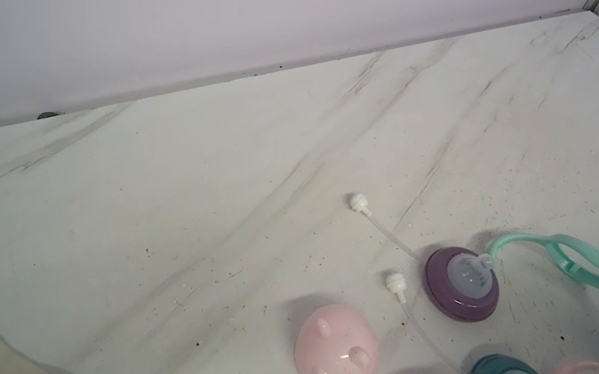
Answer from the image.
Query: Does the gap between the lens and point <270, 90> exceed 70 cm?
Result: nope
